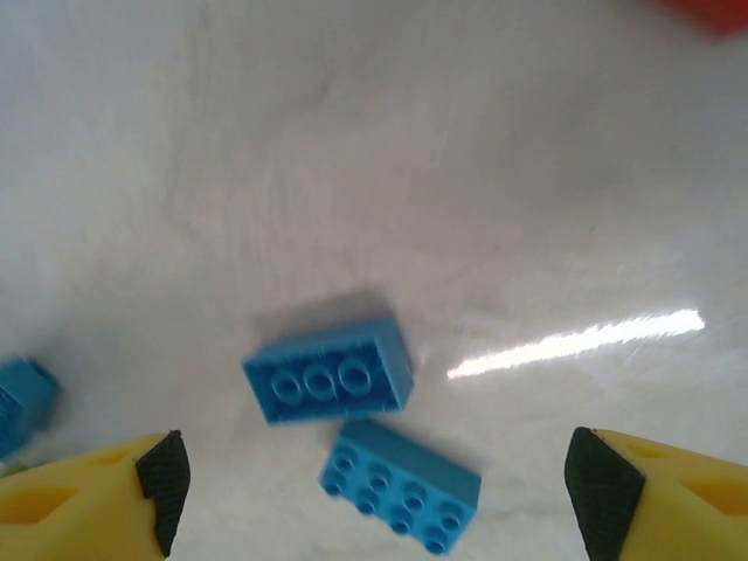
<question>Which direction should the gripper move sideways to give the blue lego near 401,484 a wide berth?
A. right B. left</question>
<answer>B. left</answer>
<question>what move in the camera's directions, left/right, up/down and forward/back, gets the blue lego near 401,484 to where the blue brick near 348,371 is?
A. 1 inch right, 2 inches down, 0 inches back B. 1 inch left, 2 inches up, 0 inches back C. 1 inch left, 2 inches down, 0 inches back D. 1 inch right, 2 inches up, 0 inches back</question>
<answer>B. 1 inch left, 2 inches up, 0 inches back</answer>
